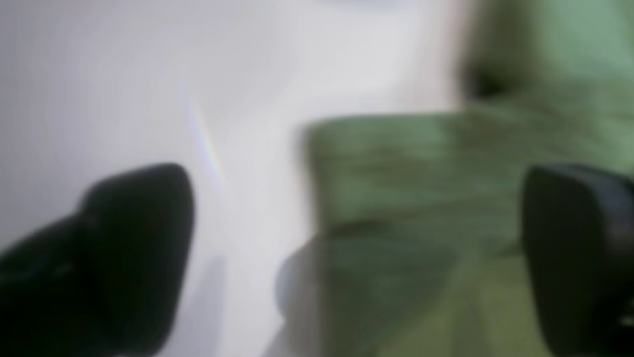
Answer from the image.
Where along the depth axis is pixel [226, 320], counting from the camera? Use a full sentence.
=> In camera coordinates, pixel [226, 320] has a depth of 6.3 inches.
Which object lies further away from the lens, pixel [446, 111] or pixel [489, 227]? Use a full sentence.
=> Between pixel [446, 111] and pixel [489, 227], the greater distance from the camera belongs to pixel [446, 111].
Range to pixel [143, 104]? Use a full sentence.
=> By my estimate, pixel [143, 104] is 6.9 inches from the camera.
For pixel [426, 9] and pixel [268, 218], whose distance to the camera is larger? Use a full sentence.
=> Of pixel [426, 9] and pixel [268, 218], the camera is farther from pixel [426, 9].
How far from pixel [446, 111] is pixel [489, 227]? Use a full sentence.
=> Between pixel [489, 227] and pixel [446, 111], the distance is 2.4 inches.
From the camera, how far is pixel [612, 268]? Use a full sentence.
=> By my estimate, pixel [612, 268] is 2.5 inches from the camera.
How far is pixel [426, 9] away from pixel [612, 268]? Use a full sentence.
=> Taking depth into account, pixel [426, 9] and pixel [612, 268] are 6.4 inches apart.
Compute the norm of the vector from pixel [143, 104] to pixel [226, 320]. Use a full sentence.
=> Between pixel [143, 104] and pixel [226, 320], the distance is 3.2 inches.
